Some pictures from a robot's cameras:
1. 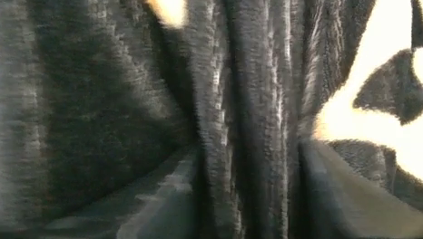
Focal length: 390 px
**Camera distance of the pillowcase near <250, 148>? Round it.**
10cm.

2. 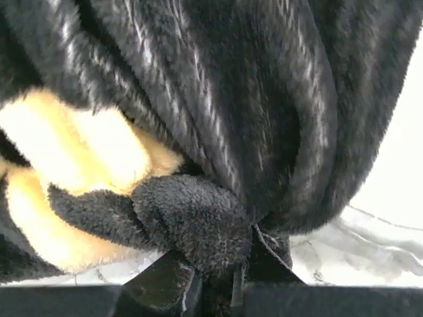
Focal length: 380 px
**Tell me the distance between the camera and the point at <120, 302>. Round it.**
3cm.

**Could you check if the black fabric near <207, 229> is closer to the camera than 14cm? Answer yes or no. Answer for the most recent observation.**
Yes.

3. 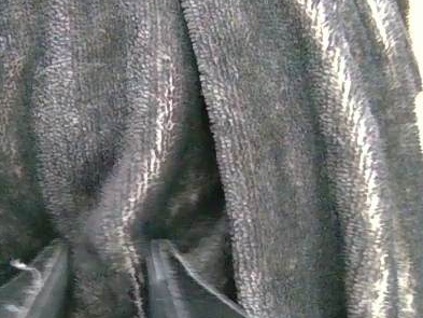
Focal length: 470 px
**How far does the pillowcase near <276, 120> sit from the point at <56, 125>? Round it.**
7cm.

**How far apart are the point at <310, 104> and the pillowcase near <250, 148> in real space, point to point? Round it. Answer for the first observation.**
3cm.

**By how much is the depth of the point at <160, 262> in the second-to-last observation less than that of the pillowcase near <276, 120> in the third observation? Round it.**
5cm.

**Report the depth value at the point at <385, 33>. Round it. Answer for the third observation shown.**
17cm.

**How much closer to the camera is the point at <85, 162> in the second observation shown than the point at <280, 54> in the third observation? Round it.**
5cm.

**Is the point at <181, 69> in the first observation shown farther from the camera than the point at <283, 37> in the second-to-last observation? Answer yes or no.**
Yes.

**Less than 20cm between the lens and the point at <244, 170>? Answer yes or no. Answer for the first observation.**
Yes.

